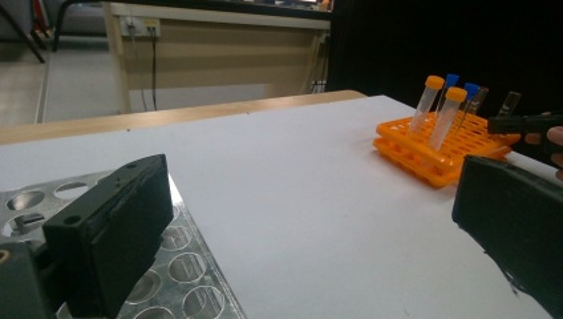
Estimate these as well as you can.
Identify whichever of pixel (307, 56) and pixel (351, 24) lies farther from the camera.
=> pixel (307, 56)
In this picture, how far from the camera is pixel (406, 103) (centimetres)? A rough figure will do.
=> 136cm
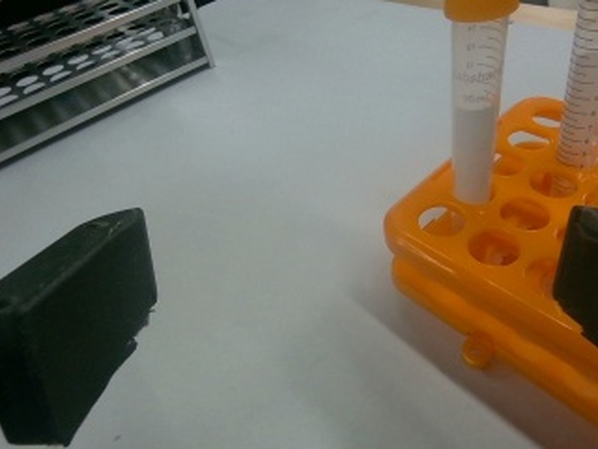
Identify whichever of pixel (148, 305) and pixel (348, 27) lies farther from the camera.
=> pixel (348, 27)
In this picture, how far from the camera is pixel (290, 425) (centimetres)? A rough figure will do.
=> 16cm
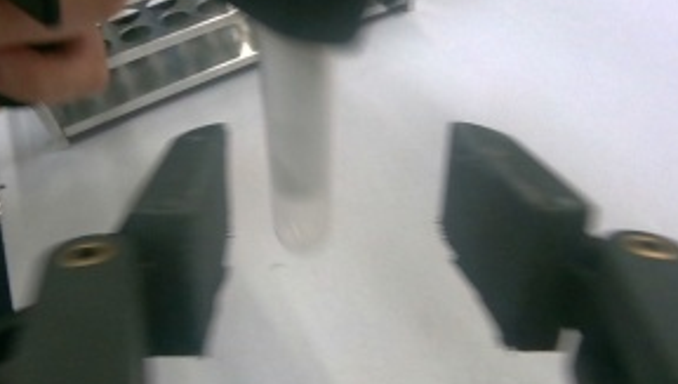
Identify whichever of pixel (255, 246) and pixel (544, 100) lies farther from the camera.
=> pixel (544, 100)
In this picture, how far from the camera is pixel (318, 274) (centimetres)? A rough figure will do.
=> 21cm
